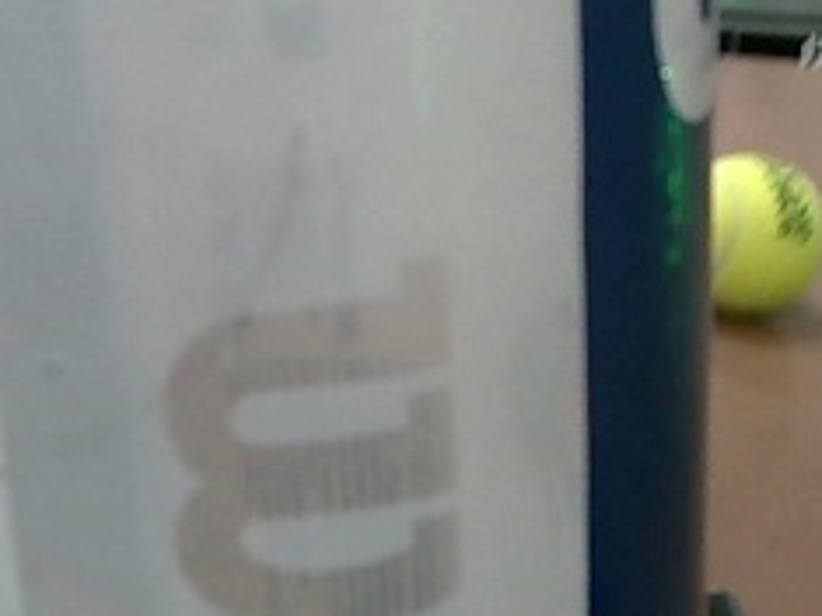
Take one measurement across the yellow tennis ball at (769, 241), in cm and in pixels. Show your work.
True size ≈ 6.4 cm
Edge pixels: (769, 159), (769, 313)
Size in pixels = 313 − 159 = 154 px
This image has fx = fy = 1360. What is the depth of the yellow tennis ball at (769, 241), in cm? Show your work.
Depth = focal length × true size / size in pixels = 1360 × 6.4 / 154 = 56.5 cm
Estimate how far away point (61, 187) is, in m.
0.083
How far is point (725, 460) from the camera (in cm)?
45.4
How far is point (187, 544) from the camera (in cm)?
8.8
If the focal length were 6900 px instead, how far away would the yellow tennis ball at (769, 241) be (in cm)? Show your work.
Depth = focal length × true size / size in pixels = 6900 × 6.4 / 154 = 286.8 cm
